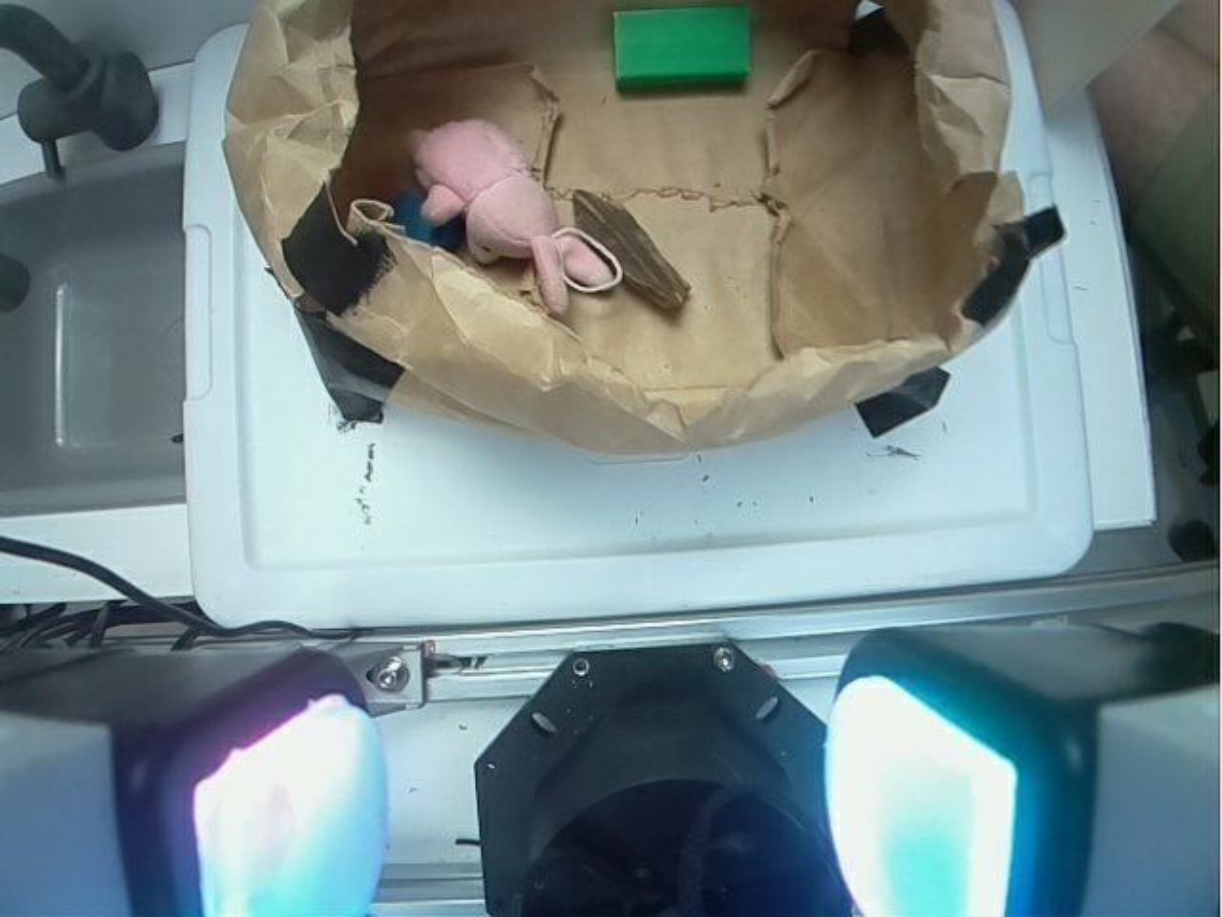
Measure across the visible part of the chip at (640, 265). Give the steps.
Actual size: about 7.1 cm
Endpoints: (579, 189), (678, 312)
Size in pixels = sqrt((678 - 579)^2 + (312 - 189)^2) = 158 px
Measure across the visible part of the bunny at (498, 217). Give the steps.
Actual size: about 9.4 cm
Endpoints: (432, 128), (566, 309)
Size in pixels = sqrt((566 - 432)^2 + (309 - 128)^2) = 225 px
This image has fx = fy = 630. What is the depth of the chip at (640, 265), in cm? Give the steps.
Depth = focal length * actual size / size in pixels = 630 * 7.1 / 158 = 28.3 cm
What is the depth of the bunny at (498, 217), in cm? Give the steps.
Depth = focal length * actual size / size in pixels = 630 * 9.4 / 225 = 26.3 cm
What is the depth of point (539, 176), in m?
0.286
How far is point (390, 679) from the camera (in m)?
0.271
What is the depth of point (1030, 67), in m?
0.282
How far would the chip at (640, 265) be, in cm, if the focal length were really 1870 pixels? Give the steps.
Depth = focal length * actual size / size in pixels = 1870 * 7.1 / 158 = 84.0 cm
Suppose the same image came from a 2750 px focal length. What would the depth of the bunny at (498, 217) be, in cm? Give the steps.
Depth = focal length * actual size / size in pixels = 2750 * 9.4 / 225 = 114.9 cm
